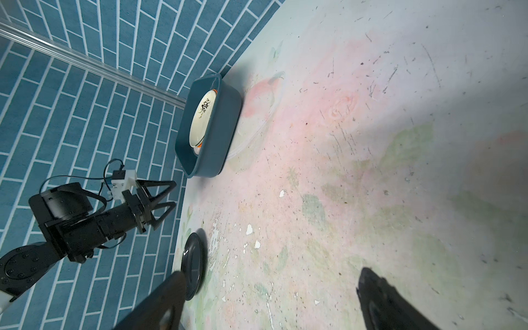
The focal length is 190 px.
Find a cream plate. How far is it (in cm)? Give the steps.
Position in the image: (202, 115)
Edges: (192, 146), (210, 90)
Apparent size = sqrt((210 - 192)^2 + (146 - 90)^2) = 59 px
Physical size: about 15.2 cm
Depth = focal length * physical size / apparent size = 190 * 15.2 / 59 = 48.9 cm
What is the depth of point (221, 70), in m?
0.65
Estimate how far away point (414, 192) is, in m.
0.16
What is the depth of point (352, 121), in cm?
22.1
